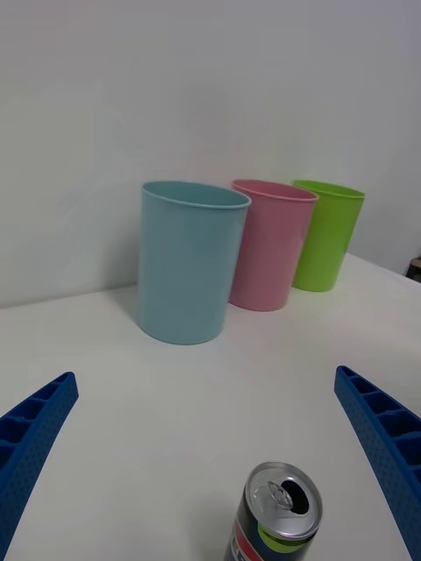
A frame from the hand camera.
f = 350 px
The estimated distance from the surface at (86,60) to the surface at (68,41) is 0.03m.
The distance between the camera and the surface at (371,251) comes out to 1.19m.
The surface at (253,529) has a depth from the camera of 0.22m.
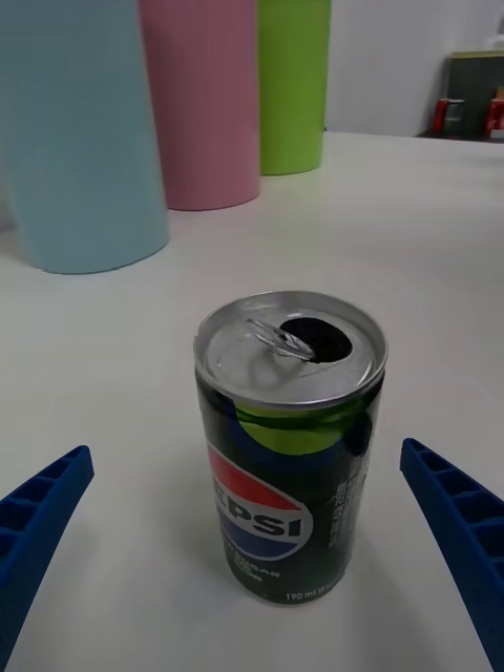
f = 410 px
The estimated distance from the surface at (355,59) to the surface at (313,210) is 0.66m.
The distance between the camera and the surface at (313,210) comes out to 0.51m.
The surface at (35,648) has a depth from the camera of 0.14m.
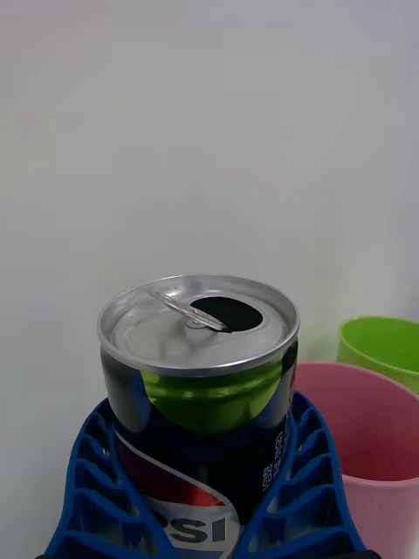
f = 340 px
The estimated distance from the surface at (57,41) to the surface at (347,92) is 0.32m.
The distance between the camera and the surface at (347,71) comes out to 0.38m.
The surface at (347,92) has a depth from the camera of 0.39m.
